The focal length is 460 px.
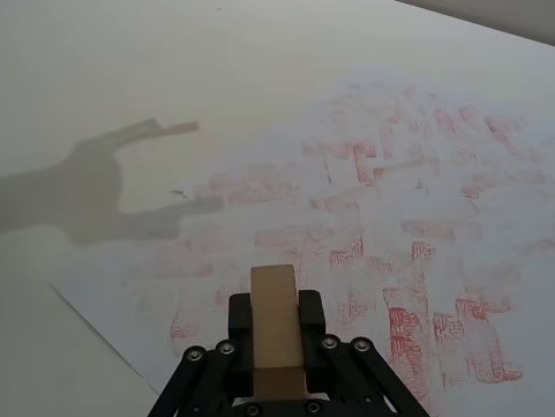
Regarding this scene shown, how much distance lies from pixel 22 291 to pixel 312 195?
160 mm

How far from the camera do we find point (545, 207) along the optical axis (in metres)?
0.26

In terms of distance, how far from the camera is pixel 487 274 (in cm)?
22.7

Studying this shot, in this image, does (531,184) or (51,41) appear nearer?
(531,184)

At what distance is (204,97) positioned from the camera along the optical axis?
0.34 metres

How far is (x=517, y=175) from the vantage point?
0.28 metres

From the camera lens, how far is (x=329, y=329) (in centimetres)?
20.5

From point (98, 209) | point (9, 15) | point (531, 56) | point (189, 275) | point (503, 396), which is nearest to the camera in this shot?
point (503, 396)

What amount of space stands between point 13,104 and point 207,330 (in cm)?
26.1

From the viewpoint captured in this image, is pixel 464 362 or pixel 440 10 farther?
pixel 440 10

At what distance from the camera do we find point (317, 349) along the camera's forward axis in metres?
0.15

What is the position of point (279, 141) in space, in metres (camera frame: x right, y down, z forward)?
(0.001, -0.045, 0.302)

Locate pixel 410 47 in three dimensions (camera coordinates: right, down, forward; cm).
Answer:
(11.4, -13.9, 38.9)

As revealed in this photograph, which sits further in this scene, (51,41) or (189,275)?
(51,41)

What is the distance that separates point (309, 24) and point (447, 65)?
13.7cm

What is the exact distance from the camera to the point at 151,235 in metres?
0.24

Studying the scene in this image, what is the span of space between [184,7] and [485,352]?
42.9cm

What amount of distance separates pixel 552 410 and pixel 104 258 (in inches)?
8.27

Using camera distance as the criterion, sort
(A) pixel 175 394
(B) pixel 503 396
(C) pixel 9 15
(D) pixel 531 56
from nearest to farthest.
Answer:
(A) pixel 175 394, (B) pixel 503 396, (D) pixel 531 56, (C) pixel 9 15

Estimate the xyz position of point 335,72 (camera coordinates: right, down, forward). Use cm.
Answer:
(4.6, -11.0, 36.4)

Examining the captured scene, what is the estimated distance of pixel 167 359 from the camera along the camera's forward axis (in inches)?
7.67

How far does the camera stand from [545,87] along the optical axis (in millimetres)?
339

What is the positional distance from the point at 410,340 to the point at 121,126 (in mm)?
236
